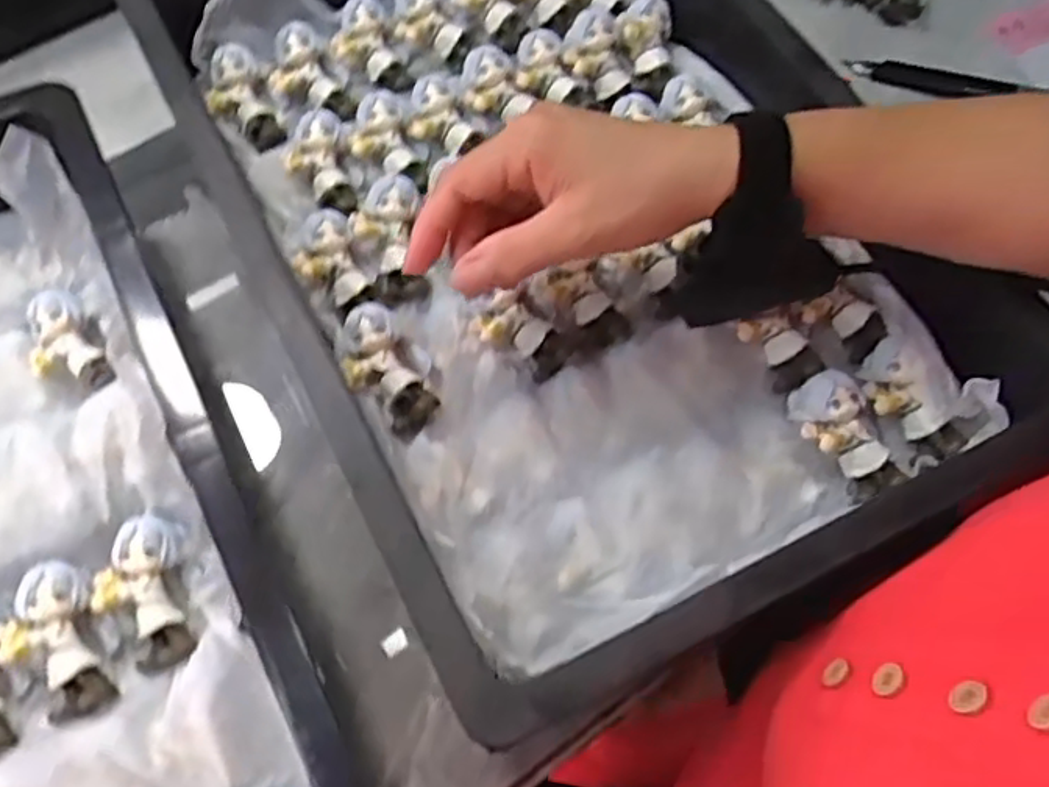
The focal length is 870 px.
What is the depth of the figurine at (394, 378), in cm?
42.3
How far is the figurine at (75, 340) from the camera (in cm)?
41.8
